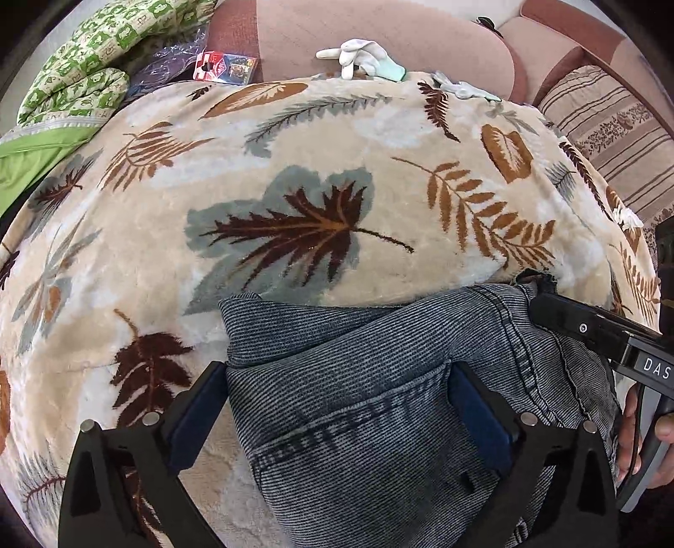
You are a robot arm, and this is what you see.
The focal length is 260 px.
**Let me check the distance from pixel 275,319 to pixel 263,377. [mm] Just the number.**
26

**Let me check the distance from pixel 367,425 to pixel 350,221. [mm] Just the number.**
136

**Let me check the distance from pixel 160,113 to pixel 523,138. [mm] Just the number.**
598

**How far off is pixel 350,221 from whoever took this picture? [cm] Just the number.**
17.8

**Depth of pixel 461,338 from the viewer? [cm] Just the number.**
10.3

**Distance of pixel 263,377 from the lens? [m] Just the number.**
0.088

